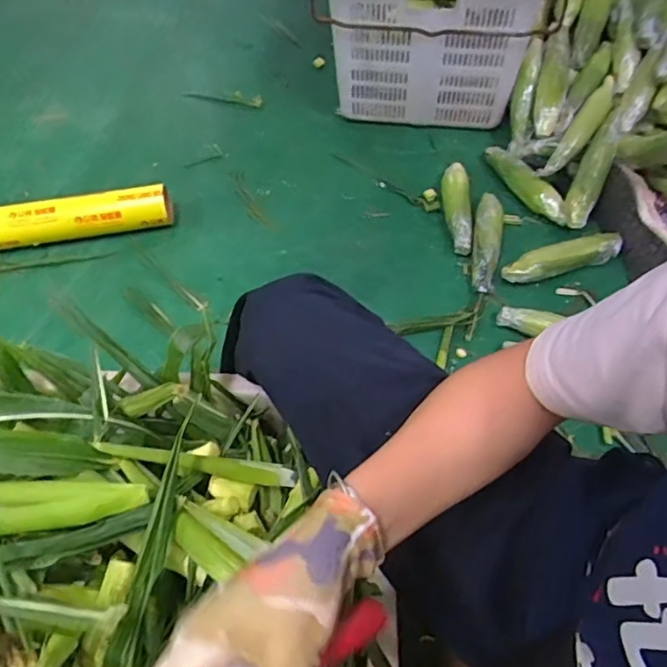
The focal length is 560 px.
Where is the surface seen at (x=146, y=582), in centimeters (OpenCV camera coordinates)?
(-15.8, 21.0, 47.3)

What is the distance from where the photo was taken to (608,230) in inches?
45.21

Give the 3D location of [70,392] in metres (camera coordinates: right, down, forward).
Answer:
(-0.270, 0.061, 0.577)

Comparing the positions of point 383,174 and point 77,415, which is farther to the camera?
point 383,174

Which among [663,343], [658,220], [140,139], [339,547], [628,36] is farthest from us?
[140,139]

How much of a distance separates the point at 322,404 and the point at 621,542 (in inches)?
9.50

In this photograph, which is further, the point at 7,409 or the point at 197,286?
the point at 197,286

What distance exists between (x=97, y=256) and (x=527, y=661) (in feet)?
3.55

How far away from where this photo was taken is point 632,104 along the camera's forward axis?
3.909 ft

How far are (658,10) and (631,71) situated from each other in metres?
0.12

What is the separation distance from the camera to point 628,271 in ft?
3.67

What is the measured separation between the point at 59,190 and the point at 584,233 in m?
1.23

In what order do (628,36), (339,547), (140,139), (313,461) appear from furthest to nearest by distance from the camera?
(140,139), (628,36), (313,461), (339,547)

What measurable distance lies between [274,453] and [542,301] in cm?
72.2

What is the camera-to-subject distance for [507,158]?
1305 millimetres

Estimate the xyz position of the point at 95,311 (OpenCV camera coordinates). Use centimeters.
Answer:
(-47.2, -4.4, 110.9)

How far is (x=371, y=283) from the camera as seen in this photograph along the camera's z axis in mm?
1218

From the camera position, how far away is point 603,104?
123.8cm

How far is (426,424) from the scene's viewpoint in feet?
1.27

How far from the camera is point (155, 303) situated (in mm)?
1120

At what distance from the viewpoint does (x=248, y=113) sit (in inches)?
57.38

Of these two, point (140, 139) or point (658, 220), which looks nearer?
point (658, 220)

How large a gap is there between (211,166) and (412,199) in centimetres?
50.1
